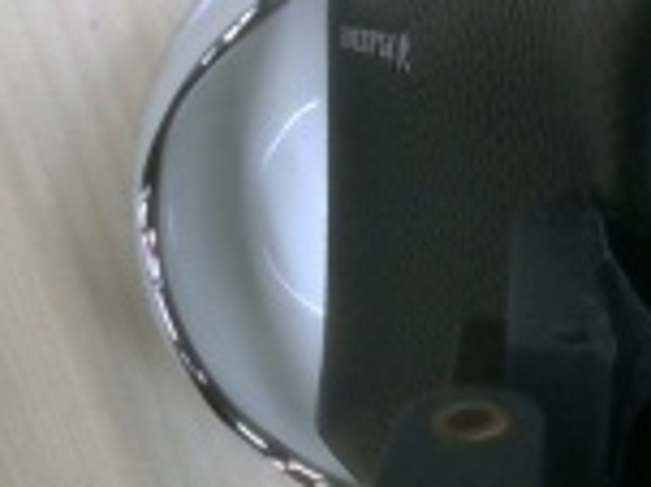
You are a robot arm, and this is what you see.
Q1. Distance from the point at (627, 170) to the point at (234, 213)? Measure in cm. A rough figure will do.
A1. 18 cm

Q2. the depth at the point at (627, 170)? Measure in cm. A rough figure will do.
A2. 9 cm

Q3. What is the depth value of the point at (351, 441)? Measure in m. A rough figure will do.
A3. 0.20 m

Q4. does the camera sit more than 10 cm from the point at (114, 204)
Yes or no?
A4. yes

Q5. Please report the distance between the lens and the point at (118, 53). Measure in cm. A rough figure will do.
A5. 26 cm

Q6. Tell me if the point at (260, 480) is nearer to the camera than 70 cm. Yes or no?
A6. yes

